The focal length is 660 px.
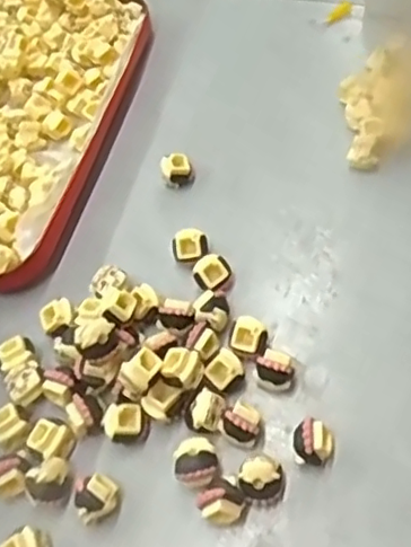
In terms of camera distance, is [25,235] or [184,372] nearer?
[184,372]

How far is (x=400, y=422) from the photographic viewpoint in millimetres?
275

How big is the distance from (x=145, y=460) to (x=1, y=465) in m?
0.055

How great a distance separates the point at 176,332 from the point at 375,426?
92mm

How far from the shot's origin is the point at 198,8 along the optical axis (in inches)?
15.83

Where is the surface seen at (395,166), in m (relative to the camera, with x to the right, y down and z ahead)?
(0.096, -0.053, 0.322)

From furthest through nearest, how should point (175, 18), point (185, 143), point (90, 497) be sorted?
point (175, 18)
point (185, 143)
point (90, 497)

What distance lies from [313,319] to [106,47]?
0.639 ft

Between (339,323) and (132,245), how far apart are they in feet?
0.348

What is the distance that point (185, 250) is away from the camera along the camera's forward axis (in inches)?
12.47

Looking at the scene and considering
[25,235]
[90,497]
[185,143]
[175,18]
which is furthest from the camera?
[175,18]

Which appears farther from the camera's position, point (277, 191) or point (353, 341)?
point (277, 191)

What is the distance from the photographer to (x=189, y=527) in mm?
274

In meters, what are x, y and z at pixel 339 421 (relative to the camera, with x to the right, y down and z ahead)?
(0.055, 0.059, 0.280)

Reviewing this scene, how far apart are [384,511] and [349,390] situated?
0.046m

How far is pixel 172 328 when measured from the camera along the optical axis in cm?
30.0

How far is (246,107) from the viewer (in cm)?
36.4

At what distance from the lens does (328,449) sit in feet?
0.882

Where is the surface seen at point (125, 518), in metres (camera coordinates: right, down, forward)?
(-0.029, 0.091, 0.280)

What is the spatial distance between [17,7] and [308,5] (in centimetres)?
18.5

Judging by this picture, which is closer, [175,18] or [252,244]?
[252,244]

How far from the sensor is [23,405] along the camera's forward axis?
30.2 centimetres

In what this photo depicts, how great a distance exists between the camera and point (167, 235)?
330mm
